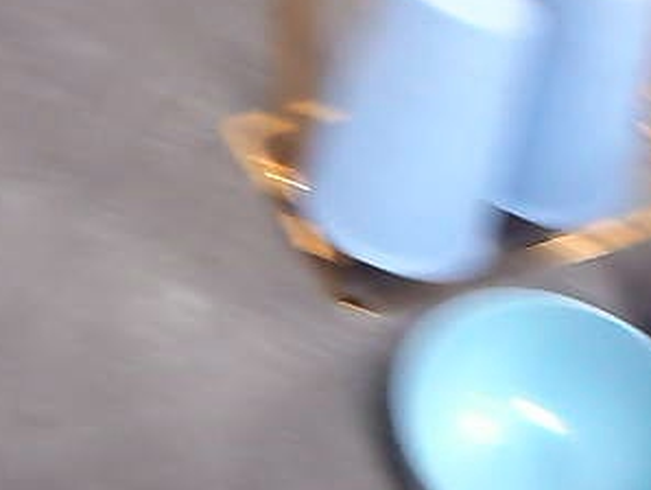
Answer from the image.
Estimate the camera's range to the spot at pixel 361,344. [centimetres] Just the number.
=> 44.4
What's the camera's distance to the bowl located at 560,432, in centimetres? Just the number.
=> 40.1
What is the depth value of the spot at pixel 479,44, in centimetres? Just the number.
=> 35.6
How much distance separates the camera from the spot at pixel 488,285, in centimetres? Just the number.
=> 47.3
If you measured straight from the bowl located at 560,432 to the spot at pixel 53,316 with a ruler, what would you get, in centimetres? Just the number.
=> 22.0
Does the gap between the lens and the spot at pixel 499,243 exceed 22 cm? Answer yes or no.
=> Yes
